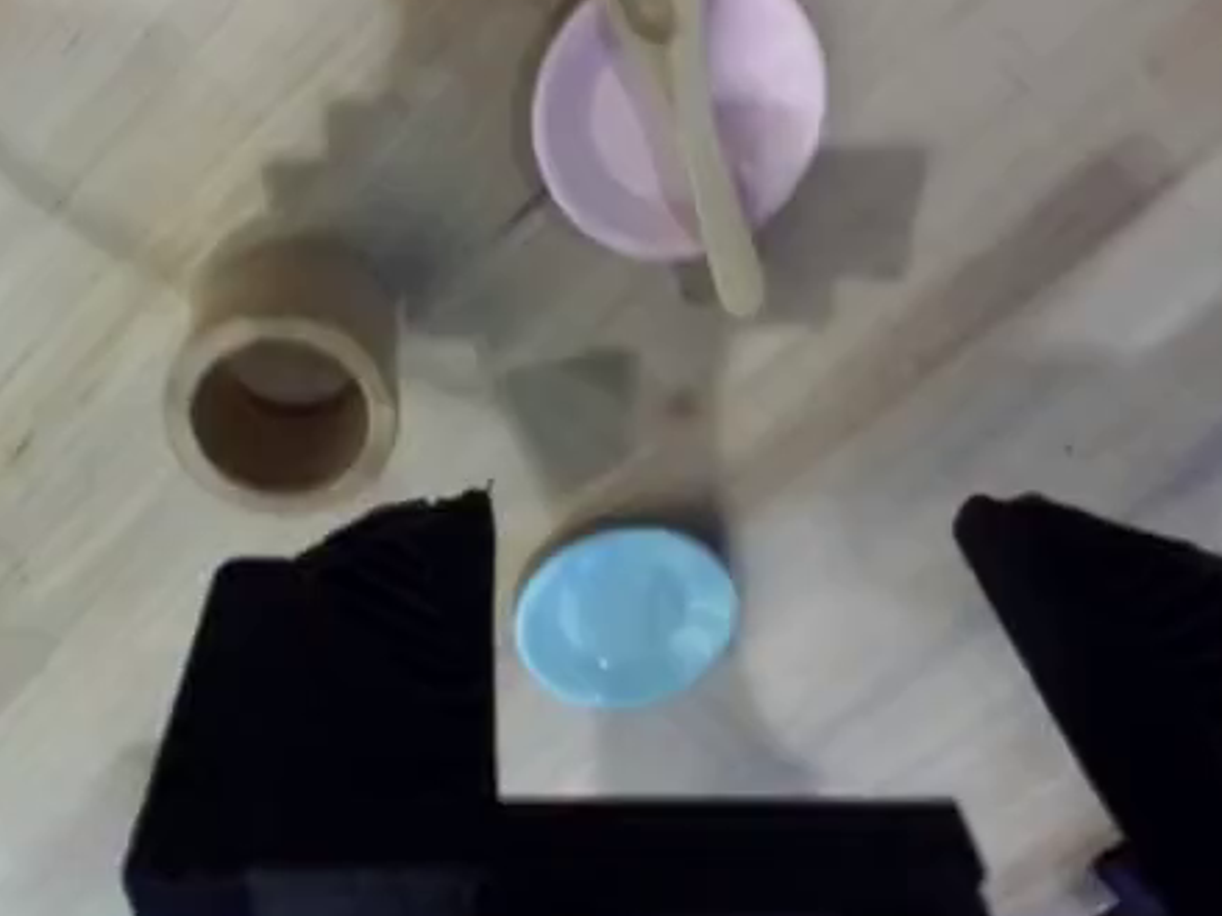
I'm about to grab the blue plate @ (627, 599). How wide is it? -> 0.078 m
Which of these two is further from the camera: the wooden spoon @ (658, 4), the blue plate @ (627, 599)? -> the blue plate
